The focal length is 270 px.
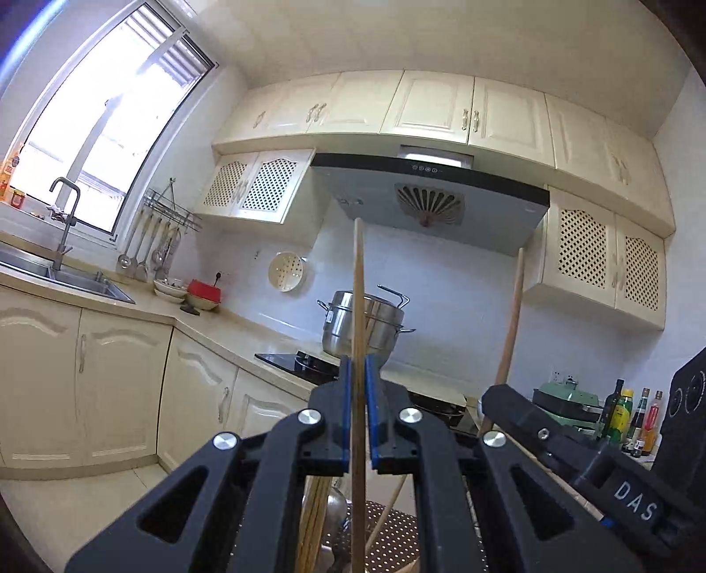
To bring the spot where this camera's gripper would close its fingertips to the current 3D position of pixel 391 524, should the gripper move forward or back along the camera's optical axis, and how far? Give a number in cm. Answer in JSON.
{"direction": "forward", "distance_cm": 18.4}

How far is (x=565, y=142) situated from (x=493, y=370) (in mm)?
1073

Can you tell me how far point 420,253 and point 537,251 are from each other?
1.861ft

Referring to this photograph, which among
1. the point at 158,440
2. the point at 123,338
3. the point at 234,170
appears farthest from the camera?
the point at 234,170

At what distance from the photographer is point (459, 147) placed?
35.97 inches

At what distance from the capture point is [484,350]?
111.4 centimetres

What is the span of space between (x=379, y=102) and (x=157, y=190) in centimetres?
126.4

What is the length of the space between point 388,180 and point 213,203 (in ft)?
3.479

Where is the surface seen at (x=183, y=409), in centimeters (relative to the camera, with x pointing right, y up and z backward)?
(-67.8, -45.3, -85.1)

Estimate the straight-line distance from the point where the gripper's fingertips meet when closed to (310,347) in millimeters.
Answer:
885

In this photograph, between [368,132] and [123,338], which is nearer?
[123,338]

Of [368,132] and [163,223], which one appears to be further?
[163,223]

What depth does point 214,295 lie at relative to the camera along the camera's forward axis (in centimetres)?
149.1

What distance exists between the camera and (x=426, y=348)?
119.4cm

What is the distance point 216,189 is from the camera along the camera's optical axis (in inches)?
55.32

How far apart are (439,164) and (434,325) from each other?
0.704 metres

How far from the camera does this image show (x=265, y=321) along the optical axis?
1474 mm

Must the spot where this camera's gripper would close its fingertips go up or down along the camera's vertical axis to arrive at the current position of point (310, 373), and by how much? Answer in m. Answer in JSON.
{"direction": "down", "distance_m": 0.229}

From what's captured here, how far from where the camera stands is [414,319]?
1237mm

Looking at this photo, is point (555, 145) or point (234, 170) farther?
point (234, 170)

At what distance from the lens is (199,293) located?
1.408m

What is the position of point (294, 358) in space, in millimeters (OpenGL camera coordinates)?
(-238, -250, -1036)

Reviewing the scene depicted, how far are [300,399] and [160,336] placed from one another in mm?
656

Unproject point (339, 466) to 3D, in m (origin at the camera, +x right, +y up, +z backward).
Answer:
(-0.005, -0.048, -0.065)

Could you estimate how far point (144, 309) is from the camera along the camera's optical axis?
0.811 metres

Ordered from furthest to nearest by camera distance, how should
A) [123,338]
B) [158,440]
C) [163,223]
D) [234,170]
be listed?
[234,170]
[163,223]
[158,440]
[123,338]

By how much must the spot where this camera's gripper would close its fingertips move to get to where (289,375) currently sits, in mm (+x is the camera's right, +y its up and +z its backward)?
(-201, -210, -657)
